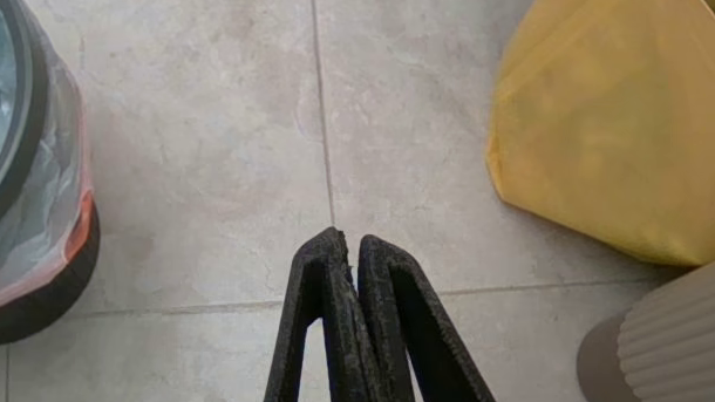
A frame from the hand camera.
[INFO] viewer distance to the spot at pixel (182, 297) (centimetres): 68.4
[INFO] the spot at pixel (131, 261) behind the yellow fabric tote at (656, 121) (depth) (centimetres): 11.3
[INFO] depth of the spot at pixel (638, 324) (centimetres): 59.2
